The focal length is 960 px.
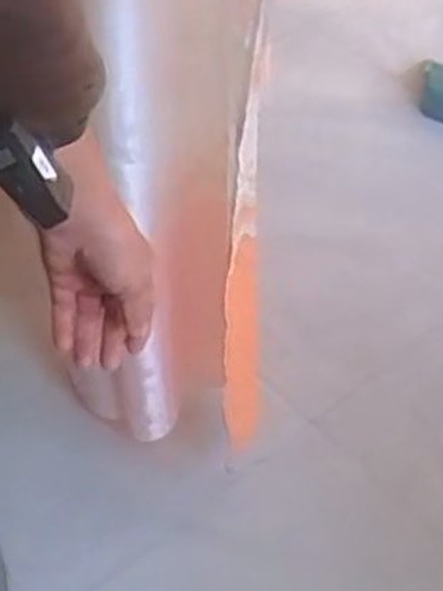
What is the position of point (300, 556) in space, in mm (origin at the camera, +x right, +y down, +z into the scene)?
(102, 335, 1239)

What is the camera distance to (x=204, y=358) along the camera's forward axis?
112.5 centimetres

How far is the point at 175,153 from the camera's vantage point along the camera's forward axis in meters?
1.08

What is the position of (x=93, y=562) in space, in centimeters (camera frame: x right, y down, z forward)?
(-16.3, 34.1, 123.9)

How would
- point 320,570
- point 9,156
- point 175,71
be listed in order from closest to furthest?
1. point 9,156
2. point 175,71
3. point 320,570

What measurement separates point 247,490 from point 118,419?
0.20 m

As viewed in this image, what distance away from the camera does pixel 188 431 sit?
1332 millimetres

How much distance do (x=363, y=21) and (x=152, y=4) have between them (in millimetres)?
1185

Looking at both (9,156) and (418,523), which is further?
(418,523)

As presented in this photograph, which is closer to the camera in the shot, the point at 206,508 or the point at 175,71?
the point at 175,71

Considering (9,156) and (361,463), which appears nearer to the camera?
(9,156)

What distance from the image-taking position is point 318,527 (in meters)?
1.26

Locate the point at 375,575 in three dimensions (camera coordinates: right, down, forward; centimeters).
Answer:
(19.7, 35.6, 122.8)

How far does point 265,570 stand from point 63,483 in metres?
0.29

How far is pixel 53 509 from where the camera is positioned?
126.9 centimetres

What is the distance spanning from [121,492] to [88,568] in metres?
0.11

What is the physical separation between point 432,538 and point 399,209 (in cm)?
78.4

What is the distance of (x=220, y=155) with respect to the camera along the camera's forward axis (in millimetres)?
1009

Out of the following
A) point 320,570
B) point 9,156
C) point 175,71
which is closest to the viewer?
point 9,156

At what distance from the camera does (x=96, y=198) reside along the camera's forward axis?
616mm

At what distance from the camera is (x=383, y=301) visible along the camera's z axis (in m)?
1.79

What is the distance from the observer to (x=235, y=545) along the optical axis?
4.119ft

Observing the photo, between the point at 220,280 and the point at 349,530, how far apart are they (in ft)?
1.41
